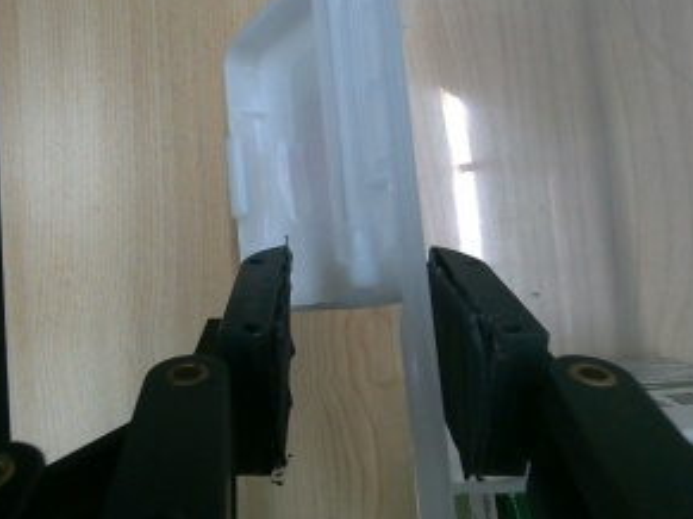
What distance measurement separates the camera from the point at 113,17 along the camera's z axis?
0.181 metres

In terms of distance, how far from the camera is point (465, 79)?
0.586 feet

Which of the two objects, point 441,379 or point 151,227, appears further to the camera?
point 151,227

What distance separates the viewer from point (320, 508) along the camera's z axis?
0.557 ft

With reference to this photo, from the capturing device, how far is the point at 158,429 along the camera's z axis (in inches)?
2.35

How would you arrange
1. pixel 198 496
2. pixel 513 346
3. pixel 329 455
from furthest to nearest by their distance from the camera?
1. pixel 329 455
2. pixel 513 346
3. pixel 198 496

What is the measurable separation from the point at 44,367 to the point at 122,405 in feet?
0.103

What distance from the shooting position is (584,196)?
0.578 ft

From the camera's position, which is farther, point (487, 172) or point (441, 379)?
point (487, 172)

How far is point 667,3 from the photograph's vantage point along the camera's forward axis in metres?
0.180

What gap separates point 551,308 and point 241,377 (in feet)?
0.418

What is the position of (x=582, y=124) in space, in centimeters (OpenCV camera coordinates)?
(7.9, -4.5, 17.8)

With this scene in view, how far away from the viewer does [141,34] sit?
181mm

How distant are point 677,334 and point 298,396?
125mm

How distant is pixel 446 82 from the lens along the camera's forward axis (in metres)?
0.178

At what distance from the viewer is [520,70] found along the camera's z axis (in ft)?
0.586

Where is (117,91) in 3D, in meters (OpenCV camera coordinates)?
(-0.082, -0.060, 0.179)

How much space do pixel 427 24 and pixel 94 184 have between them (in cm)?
12.9

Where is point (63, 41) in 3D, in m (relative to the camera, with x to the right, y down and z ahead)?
(-0.103, -0.079, 0.180)

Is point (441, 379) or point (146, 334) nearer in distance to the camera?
point (441, 379)

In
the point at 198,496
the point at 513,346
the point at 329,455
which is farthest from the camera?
the point at 329,455

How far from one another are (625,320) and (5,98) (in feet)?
0.747

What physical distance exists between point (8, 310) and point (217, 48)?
0.119 metres
